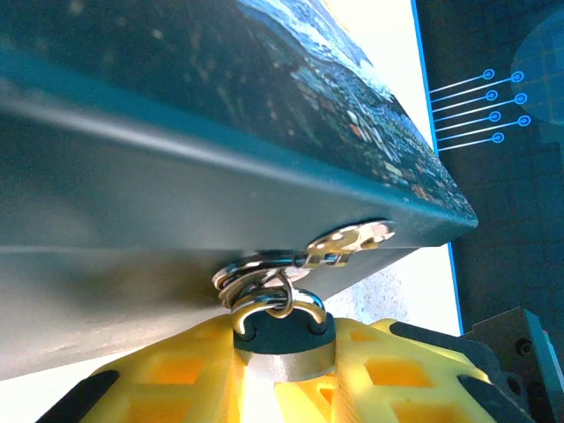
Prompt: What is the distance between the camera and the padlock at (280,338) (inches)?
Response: The depth is 2.9 in.

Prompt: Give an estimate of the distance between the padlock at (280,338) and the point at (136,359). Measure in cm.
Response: Roughly 3.0 cm in a straight line.

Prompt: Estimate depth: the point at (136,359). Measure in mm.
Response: About 67 mm from the camera.

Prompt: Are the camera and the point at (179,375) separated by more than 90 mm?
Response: no

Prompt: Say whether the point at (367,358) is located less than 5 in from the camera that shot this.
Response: yes

